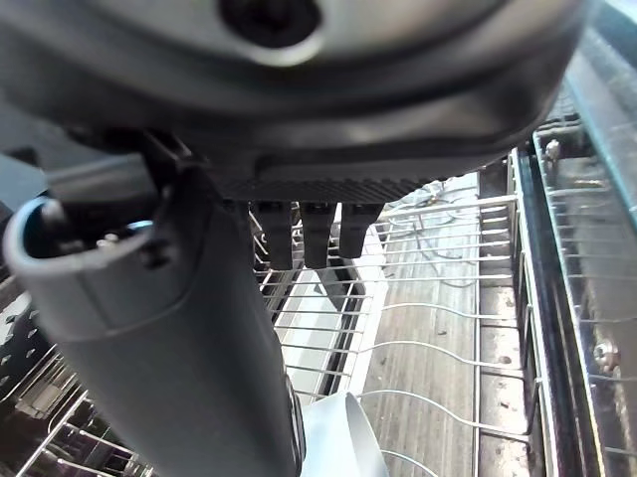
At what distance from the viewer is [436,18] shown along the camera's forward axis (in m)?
0.04

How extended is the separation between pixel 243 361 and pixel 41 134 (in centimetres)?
5.6

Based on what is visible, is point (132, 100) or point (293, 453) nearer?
point (132, 100)

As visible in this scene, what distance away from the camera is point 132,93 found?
0.05 m

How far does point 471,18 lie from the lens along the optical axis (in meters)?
0.04

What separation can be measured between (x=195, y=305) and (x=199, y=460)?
4.4cm

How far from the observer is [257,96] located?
47 millimetres

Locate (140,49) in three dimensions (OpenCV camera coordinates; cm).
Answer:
(-2.5, -2.8, 4.2)

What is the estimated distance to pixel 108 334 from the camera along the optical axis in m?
0.05

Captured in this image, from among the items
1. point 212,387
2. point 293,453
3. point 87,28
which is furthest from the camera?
point 293,453

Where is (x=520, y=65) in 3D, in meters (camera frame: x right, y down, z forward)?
(0.031, -0.028, 0.045)

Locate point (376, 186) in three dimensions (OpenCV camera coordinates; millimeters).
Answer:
(15, -16, 76)

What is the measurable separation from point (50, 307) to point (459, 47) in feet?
0.24

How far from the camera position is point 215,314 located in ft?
0.20

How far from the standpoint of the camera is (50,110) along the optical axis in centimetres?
4.6

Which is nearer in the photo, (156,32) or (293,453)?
(156,32)

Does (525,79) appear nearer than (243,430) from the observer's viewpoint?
Yes

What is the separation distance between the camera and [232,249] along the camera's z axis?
0.216ft

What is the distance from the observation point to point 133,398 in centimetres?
5.8

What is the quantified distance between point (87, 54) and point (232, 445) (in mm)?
85

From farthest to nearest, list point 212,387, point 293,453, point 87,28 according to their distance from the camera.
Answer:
point 293,453 > point 212,387 > point 87,28

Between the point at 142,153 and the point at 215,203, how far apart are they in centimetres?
1.6
